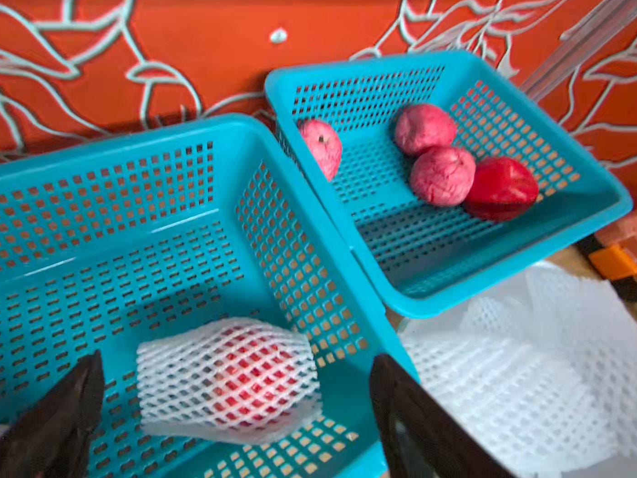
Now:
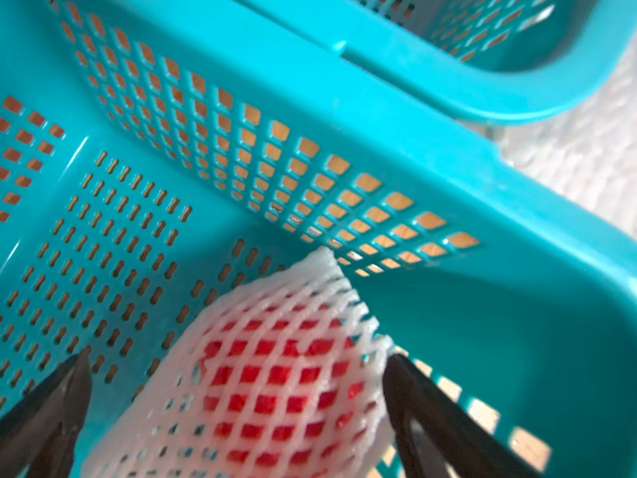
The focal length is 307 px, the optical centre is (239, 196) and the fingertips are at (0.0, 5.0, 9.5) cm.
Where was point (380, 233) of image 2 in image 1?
[333, 332]
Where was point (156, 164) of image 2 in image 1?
[240, 243]
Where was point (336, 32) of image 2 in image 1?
[351, 242]
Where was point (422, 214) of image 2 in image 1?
[352, 322]
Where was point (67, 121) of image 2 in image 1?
[216, 197]
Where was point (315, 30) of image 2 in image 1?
[345, 236]
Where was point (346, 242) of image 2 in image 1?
[314, 338]
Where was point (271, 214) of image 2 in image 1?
[283, 304]
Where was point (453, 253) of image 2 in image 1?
[358, 352]
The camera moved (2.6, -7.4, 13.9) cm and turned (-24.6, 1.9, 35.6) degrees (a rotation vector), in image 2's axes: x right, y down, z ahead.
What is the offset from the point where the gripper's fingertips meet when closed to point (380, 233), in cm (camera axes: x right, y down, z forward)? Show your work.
Same point in image 1: (333, 332)
Lens distortion: small, but non-square pixels can throw off triangulation
Estimated depth ≈ 12.0 cm
Right of the camera = (x - centre x) × depth / focal length = (380 - 239) × 12.0 / 307 = 5.5 cm
Down from the camera = (y - centre y) × depth / focal length = (233 - 196) × 12.0 / 307 = 1.4 cm
From the fingertips = (right, down, depth) - fingertips = (5.5, 1.4, 12.0) - (0.0, 5.0, 9.5) = (5.5, -3.6, 2.5) cm
Between the fingers? no
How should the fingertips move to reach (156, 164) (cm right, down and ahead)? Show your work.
Same point in image 1: (240, 243)
Lens distortion: small
Corrected for the turn = (240, 243) rotated by (24.6, -1.9, -35.6) degrees = (217, 111)
Parallax in x = 217 - 156 = 61 px
Pixels from centre = 217 - 239 = -22 px
Depth = (focal length × move right - pixels from centre × move ahead) / parallax = (307 × 2.6 - (-22) × 13.9) / 61 = (798.2 - (-305.8)) / 61 = 1104 / 61 = 18.1 cm
Right of the camera = (x - centre x) × depth / focal length = (156 - 239) × 18.1 / 307 = -4.9 cm
Down from the camera = (y - centre y) × depth / focal length = (164 - 196) × 18.1 / 307 = -1.9 cm
From the fingertips = (right, down, depth) - fingertips = (-4.9, -1.9, 18.1) - (0.0, 5.0, 9.5) = (-4.9, -6.9, 8.6) cm
Between the fingers? no
